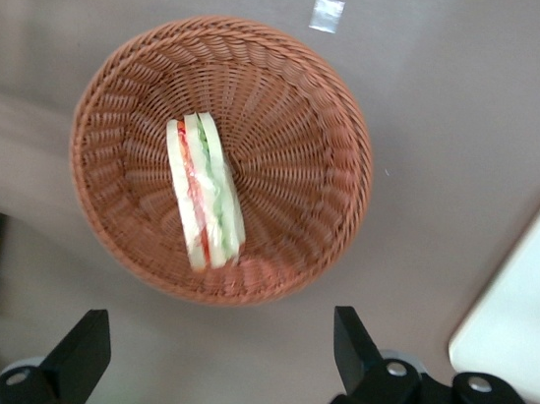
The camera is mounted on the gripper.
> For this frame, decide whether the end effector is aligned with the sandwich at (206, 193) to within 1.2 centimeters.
Nope.
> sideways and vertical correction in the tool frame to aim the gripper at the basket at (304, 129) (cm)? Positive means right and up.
[7.2, 5.9]
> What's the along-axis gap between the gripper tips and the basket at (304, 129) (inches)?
9.6
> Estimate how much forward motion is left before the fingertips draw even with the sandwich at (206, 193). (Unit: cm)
18.3
